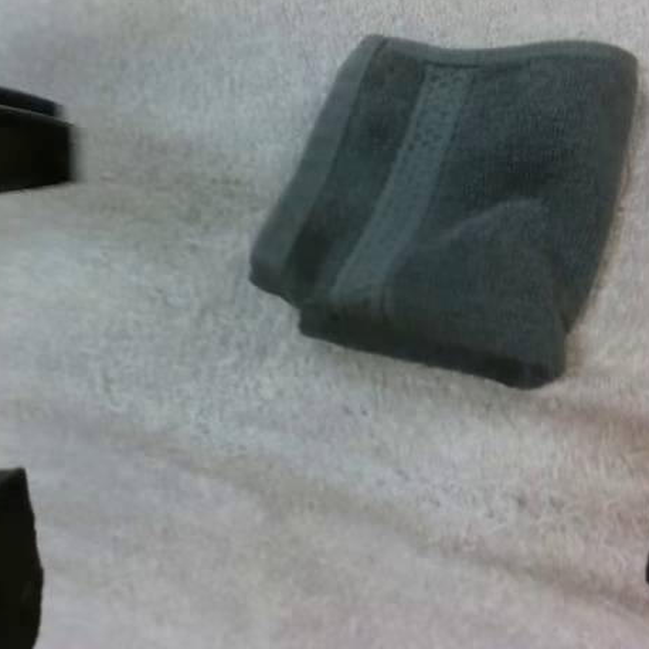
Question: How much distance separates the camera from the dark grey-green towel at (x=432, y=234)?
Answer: Roughly 0.407 m.

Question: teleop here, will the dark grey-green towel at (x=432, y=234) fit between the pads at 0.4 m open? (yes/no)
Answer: Yes.

